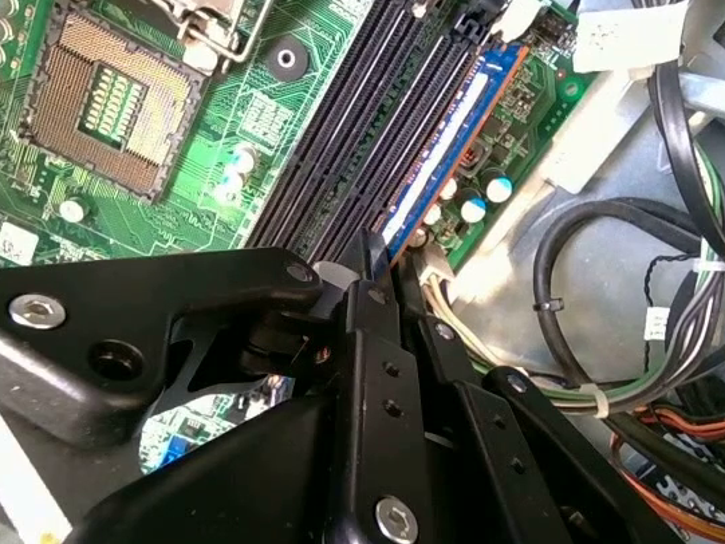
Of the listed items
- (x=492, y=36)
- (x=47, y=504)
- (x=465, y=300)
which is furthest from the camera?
(x=465, y=300)

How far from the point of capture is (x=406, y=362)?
96 millimetres

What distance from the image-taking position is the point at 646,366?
206mm

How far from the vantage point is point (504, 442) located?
85 mm

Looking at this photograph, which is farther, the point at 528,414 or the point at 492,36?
the point at 492,36

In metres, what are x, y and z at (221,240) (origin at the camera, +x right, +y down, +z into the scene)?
(-0.046, -0.010, 0.174)

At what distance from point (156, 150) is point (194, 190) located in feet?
0.053

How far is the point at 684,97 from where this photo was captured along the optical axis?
5.42 inches

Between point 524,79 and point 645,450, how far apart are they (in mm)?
123

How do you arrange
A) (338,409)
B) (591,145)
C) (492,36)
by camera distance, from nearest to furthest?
(338,409) → (492,36) → (591,145)

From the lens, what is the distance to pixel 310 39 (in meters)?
0.148

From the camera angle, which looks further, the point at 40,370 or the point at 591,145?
the point at 591,145

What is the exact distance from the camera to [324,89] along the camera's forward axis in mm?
151

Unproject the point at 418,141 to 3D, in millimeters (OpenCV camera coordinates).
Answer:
(17, -38, 157)

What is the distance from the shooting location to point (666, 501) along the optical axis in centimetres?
18.7

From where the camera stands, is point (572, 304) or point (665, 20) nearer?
point (665, 20)

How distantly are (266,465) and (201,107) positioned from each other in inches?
4.64

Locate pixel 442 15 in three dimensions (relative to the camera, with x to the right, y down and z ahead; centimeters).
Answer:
(2.1, -6.8, 14.2)

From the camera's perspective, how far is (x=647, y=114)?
17.4cm

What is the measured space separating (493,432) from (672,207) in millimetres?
140

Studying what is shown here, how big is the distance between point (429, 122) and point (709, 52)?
8.6 centimetres

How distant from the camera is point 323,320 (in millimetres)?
110

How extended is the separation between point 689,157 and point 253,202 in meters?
0.122
